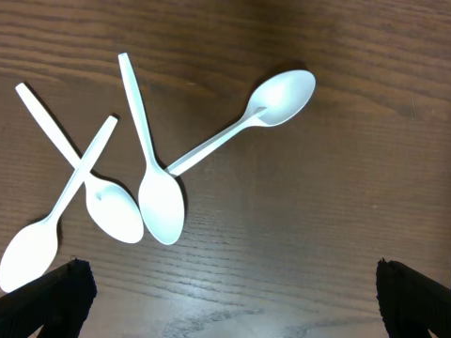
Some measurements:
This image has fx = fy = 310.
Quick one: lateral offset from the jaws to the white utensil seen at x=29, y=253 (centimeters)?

left by 17.1 centimeters

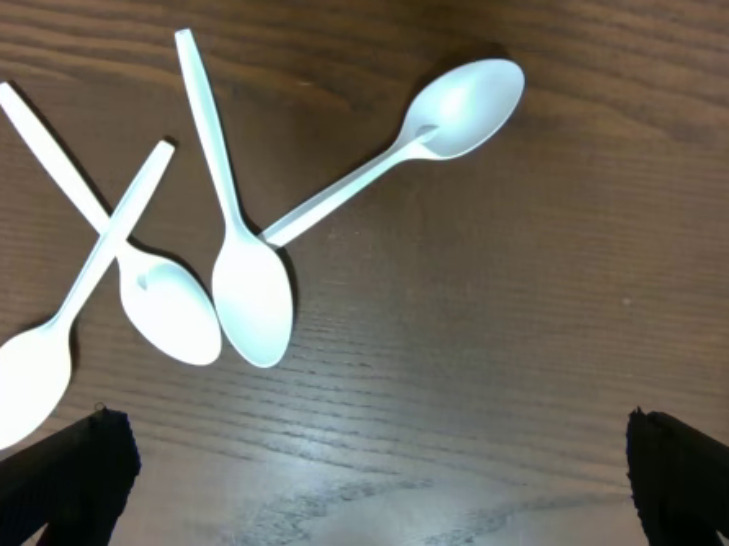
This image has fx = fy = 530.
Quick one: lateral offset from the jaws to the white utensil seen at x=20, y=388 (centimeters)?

left by 17.2 centimeters

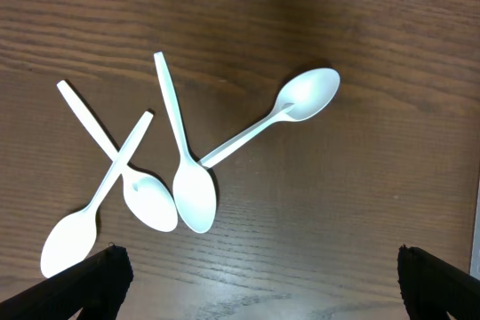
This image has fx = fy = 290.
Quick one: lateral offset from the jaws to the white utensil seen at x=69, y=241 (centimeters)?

left by 17.1 centimeters

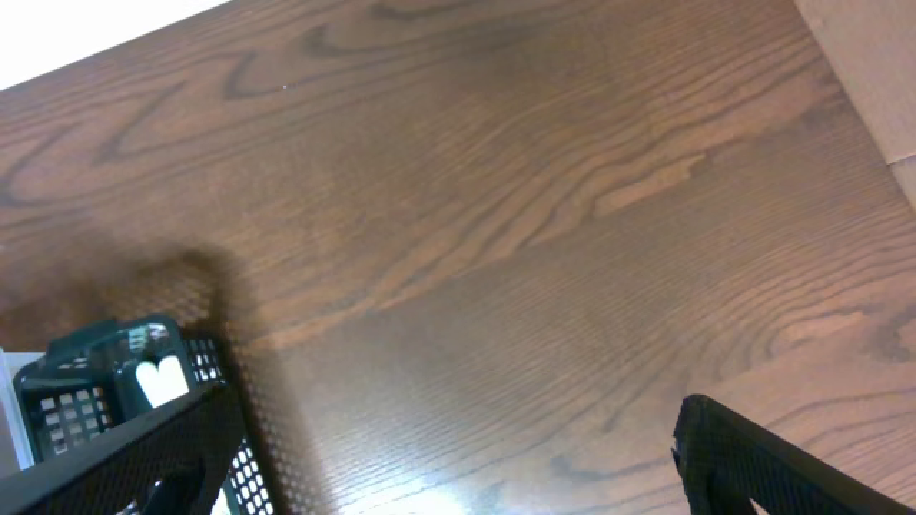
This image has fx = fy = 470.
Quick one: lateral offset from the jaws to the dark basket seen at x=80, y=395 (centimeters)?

left by 31.0 centimeters

